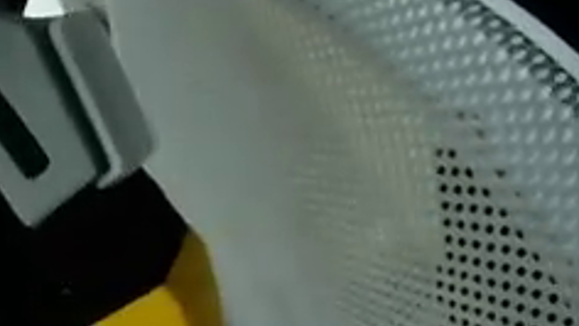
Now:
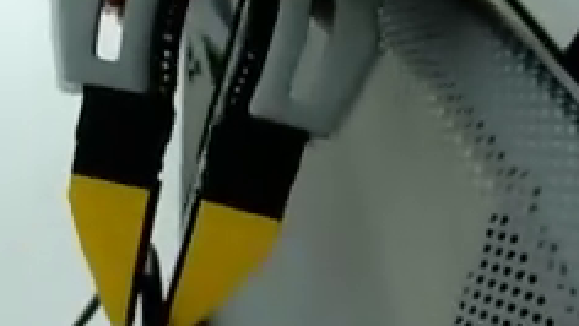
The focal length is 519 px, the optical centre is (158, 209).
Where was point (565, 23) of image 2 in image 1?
out of view
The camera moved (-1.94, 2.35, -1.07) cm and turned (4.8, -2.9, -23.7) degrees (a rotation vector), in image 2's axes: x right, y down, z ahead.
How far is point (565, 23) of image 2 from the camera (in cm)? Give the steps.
Match in image 1: out of view, so can't triangulate
Estimated depth: about 130.2 cm
